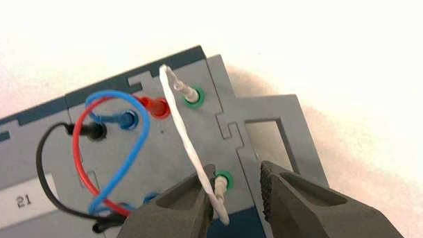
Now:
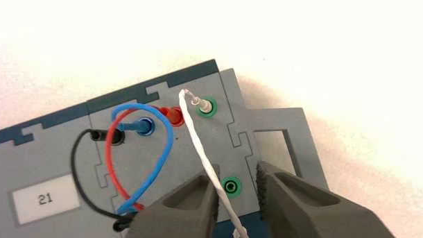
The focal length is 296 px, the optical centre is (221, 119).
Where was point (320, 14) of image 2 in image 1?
[316, 3]
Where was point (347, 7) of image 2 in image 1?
out of view
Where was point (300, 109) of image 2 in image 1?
[294, 96]
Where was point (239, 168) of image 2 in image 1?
[230, 161]
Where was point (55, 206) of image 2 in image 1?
[34, 208]
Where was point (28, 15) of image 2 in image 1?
[12, 11]
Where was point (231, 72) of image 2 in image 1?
[218, 58]
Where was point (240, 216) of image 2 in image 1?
[232, 213]
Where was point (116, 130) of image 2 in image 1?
[95, 124]
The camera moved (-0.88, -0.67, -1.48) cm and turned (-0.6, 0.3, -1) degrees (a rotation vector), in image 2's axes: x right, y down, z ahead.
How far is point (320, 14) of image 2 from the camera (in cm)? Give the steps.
Match in image 1: (316, 3)
Lens distortion: small
With the camera's turn undone = (316, 3) rotated by (0.6, -0.3, 1) degrees = (317, 1)
Parallax in y = 1 - 14 = -13 px
Pixels from centre = 1 - 119 = -118 px
Depth = (focal length * move down - pixels from centre * move ahead) / parallax = (296 * (-0.67) - (-118) * (-1.48)) / (-13) = (-198.32 - 174.64) / (-13) = -372.96 / (-13) = 28.7 cm
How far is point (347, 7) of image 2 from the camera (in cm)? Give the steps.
Match in image 1: out of view, so can't triangulate
Estimated depth: about 29.2 cm
